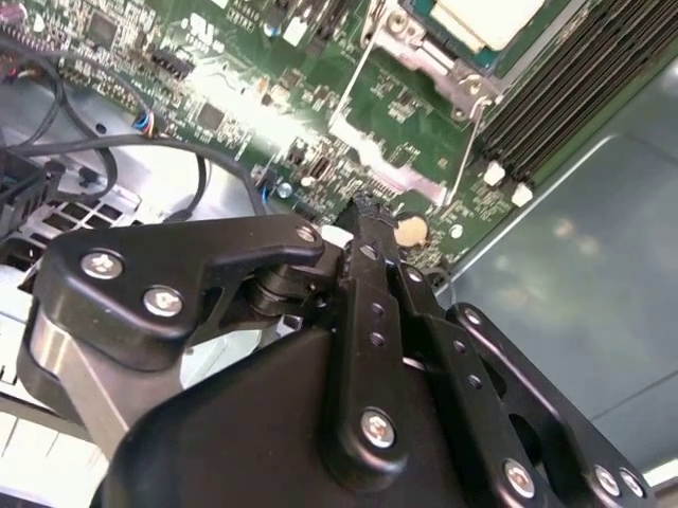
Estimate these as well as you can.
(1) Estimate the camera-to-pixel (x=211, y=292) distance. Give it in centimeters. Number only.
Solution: 9.6
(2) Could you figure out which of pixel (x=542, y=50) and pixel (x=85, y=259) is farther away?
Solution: pixel (x=542, y=50)
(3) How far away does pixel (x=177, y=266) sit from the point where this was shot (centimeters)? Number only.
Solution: 7.9
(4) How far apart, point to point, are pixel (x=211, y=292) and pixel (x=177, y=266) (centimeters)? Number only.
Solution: 1.8
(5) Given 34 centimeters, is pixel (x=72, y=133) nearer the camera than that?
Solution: Yes.
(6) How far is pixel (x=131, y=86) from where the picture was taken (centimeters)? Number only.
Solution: 20.3
